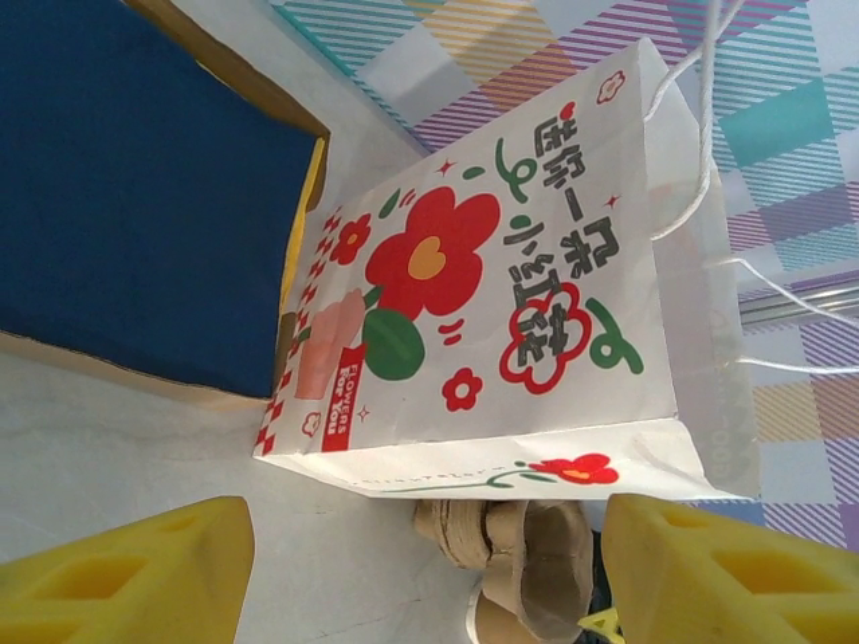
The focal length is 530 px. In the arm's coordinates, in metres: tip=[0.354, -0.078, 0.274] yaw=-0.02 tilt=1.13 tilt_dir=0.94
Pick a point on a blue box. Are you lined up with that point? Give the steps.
Blue box: at (134, 201)
Spot straight below the gripper: (28, 530)
Offset right in the picture ≈ 0.009 m
Offset up in the picture ≈ 0.167 m
Picture right, in the arm's axes = (cos(yaw), sin(yaw)) = (cos(-0.02), sin(-0.02)) = (1.000, -0.020)
Picture up, in the arm's axes = (-sin(yaw), cos(yaw)) = (0.020, 1.000)
Move = offset right × picture right + offset up × picture up = 0.009 × (1.000, -0.020) + 0.167 × (0.020, 1.000) = (0.012, 0.167) m
Target = tip + move = (0.354, -0.078) + (0.012, 0.167) = (0.366, 0.089) m
Length of the move = √(0.012² + 0.167²) = 0.167 m
Lined up (within 0.02 m)? 0.167 ≥ 0.02, so no
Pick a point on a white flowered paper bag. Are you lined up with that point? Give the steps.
White flowered paper bag: at (497, 269)
Spot straight below the gripper: (28, 530)
Offset right in the picture ≈ 0.125 m
Offset up in the picture ≈ 0.119 m
Picture right, in the arm's axes = (cos(yaw), sin(yaw)) = (cos(-0.02), sin(-0.02)) = (1.000, -0.020)
Picture up, in the arm's axes = (-sin(yaw), cos(yaw)) = (0.020, 1.000)
Move = offset right × picture right + offset up × picture up = 0.125 × (1.000, -0.020) + 0.119 × (0.020, 1.000) = (0.127, 0.116) m
Target = tip + move = (0.354, -0.078) + (0.127, 0.116) = (0.481, 0.038) m
Length of the move = √(0.127² + 0.116²) = 0.172 m
Lined up (within 0.02 m)? 0.172 ≥ 0.02, so no
